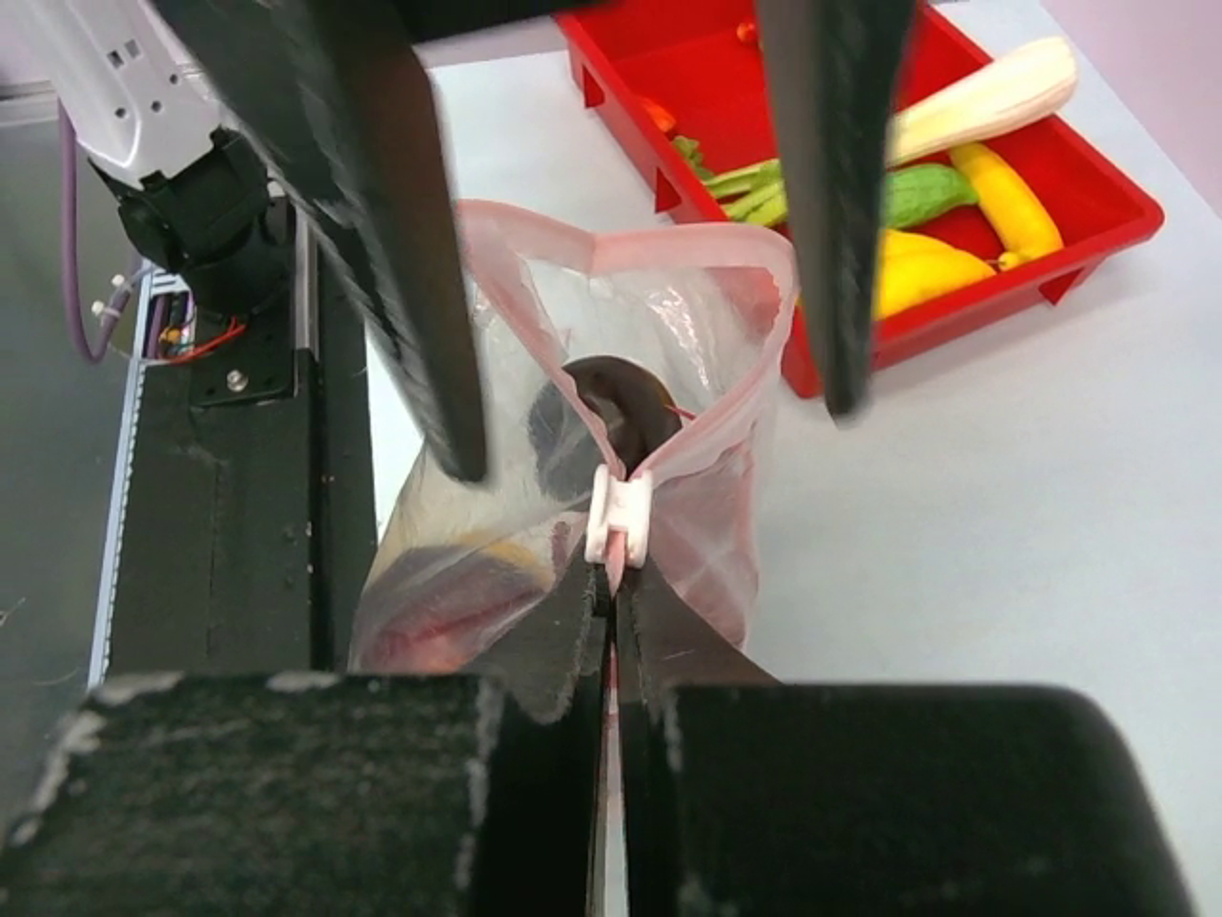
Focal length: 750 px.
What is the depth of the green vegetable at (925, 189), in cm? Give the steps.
Real span ≈ 4.2 cm
Endpoints: (918, 164), (933, 216)
Span in pixels = √((933 − 918)² + (216 − 164)²) = 54 px
Depth = focal length × real span ÷ span in pixels = 750 × 4.2 ÷ 54 = 58.3 cm
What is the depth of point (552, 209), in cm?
62.1
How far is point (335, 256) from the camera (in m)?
0.100
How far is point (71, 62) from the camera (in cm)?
37.5
